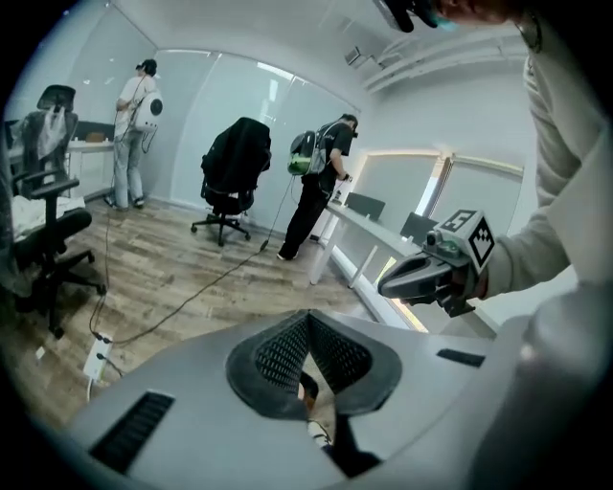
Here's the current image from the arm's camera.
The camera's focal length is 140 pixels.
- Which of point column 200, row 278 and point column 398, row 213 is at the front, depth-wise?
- point column 200, row 278
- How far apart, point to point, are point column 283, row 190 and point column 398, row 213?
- 1.67 m
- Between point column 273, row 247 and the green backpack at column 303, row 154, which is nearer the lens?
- the green backpack at column 303, row 154
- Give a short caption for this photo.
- Fisheye view of people in an office
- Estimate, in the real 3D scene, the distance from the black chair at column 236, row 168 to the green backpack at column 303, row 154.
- 0.59 m
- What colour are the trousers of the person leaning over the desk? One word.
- Black
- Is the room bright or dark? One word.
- Bright
